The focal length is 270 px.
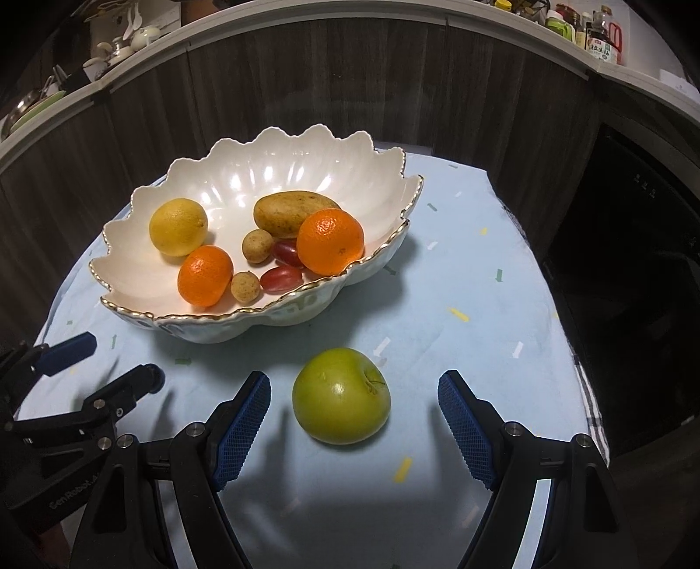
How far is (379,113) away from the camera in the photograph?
1.589 feet

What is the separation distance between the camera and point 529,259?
209 millimetres

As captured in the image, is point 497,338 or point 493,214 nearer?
point 497,338

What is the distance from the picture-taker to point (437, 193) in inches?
11.41

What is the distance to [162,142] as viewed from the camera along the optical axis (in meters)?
0.531

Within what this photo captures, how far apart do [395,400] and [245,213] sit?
233mm

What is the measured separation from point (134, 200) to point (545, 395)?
398 mm

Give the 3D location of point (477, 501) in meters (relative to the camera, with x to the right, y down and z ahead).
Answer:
(0.067, 0.108, 0.106)

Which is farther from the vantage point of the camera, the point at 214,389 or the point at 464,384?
the point at 214,389

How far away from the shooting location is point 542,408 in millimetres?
133

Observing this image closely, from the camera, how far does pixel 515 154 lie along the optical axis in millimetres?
490

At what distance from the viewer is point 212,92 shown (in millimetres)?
437

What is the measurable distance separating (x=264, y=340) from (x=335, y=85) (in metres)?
0.554

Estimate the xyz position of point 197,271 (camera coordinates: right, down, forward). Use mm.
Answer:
(-103, -20, 157)

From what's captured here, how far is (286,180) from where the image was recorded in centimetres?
27.9

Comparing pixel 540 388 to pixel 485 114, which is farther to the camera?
pixel 485 114

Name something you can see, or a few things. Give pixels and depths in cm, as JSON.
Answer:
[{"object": "green apple", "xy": [341, 395], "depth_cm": 11.0}]

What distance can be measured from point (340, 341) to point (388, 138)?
1.776 ft
